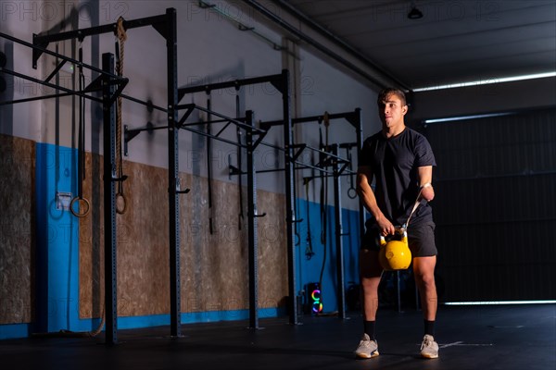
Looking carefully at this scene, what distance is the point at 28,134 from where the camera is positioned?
20.3ft

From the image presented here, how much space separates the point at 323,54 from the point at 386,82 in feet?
9.20

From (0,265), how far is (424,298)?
3506 millimetres

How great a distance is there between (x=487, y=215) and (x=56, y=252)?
10054mm

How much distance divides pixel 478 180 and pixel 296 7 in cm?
592

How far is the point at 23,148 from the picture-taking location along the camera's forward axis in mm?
6121

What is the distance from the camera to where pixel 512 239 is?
14250 mm

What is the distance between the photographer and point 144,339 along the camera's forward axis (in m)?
5.44

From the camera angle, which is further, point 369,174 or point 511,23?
point 511,23

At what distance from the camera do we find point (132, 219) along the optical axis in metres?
7.35

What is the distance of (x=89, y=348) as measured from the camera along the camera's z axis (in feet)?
15.7

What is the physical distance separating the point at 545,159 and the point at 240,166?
7.64 meters

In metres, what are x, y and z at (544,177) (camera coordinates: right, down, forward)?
(5.02, -0.15, 14.20)

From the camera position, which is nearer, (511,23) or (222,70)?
(222,70)

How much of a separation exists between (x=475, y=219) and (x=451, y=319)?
6.77 metres

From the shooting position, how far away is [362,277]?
390 cm

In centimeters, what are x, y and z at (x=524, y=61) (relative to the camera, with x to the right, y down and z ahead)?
(448, -224, 1366)

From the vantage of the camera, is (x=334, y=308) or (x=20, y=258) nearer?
(x=20, y=258)

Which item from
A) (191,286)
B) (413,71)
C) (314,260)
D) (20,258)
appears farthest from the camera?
(413,71)

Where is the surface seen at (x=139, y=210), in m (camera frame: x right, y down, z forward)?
(-1.37, 0.25, 7.47)

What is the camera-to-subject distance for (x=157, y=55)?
314 inches

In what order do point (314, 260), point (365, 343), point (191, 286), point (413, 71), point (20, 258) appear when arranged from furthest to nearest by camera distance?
point (413, 71) → point (314, 260) → point (191, 286) → point (20, 258) → point (365, 343)

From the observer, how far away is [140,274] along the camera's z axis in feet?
24.3
